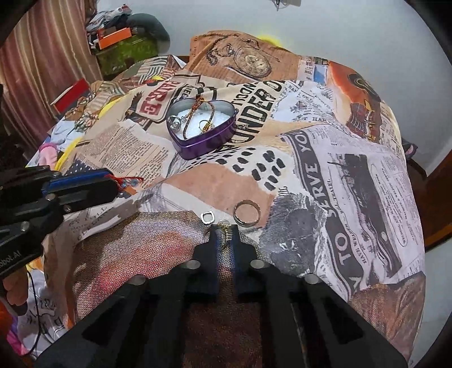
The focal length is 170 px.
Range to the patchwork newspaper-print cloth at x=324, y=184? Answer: Depth: 0.155 m.
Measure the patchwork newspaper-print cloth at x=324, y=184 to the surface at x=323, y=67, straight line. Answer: Roughly 0.636 m.
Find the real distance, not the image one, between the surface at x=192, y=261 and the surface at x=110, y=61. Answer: Best guess: 1.750 m.
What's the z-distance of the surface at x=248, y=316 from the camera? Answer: Close to 0.080 m.
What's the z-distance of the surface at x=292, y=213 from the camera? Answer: 0.132 m or so.
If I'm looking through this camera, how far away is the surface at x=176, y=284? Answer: Somewhere near 0.063 m.
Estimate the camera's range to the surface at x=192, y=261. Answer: It's 0.078 m away.
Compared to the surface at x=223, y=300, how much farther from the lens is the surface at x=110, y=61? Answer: 0.914 m behind.
